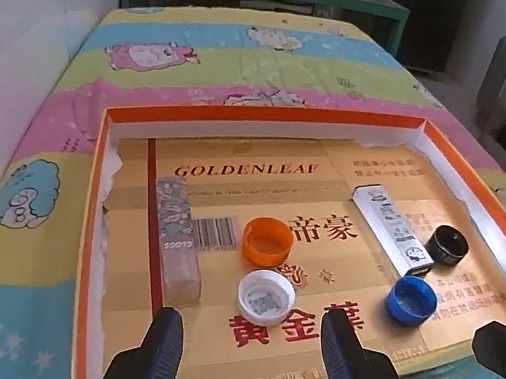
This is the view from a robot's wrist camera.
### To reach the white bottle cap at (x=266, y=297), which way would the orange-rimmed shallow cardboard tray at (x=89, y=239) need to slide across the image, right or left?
right

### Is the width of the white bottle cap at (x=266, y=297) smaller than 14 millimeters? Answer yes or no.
No

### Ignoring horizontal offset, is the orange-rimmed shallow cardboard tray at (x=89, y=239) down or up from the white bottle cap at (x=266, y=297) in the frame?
up

